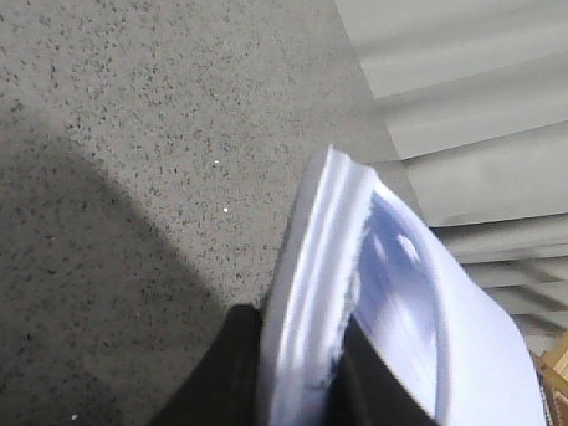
Q: How much deeper does the surface at x=485, y=245 sit in the image than the surface at x=259, y=249?
A: 0.656 m B: 1.116 m C: 1.898 m D: 0.386 m
A: A: 0.656 m
Q: Give the 3D distance separating the surface at x=203, y=285 and the surface at x=209, y=127.
A: 0.088 m B: 0.053 m
A: A: 0.088 m
Q: Which is nearest the camera out of the surface at x=290, y=424 and the surface at x=209, y=127?
A: the surface at x=290, y=424 B: the surface at x=209, y=127
A: A: the surface at x=290, y=424
Q: Compare the surface at x=137, y=318 with the surface at x=203, y=285: which one is closer to the camera?
A: the surface at x=203, y=285 B: the surface at x=137, y=318
A: B: the surface at x=137, y=318
Q: How far from the surface at x=137, y=318 is the surface at x=290, y=424?
A: 0.361 m B: 0.182 m
A: B: 0.182 m
